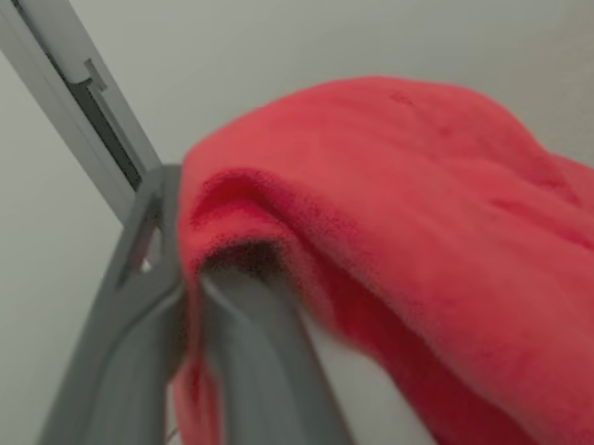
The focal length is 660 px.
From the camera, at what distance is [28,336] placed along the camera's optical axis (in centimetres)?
61.0

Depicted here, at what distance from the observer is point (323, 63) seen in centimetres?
75.8

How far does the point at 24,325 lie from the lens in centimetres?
60.4

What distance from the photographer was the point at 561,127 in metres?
0.50

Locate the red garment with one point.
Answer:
(558,294)

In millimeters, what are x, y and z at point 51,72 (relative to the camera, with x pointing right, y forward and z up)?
(-215, 545, 130)

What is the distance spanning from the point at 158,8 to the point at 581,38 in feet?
1.22

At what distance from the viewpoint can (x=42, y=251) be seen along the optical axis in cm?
59.2

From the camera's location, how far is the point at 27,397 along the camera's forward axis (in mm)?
630

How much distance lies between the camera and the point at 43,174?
0.57 m

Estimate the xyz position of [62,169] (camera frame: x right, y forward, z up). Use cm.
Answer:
(-21.5, 58.0, 4.8)

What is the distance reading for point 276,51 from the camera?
70.8cm

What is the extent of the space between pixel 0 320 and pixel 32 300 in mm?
33
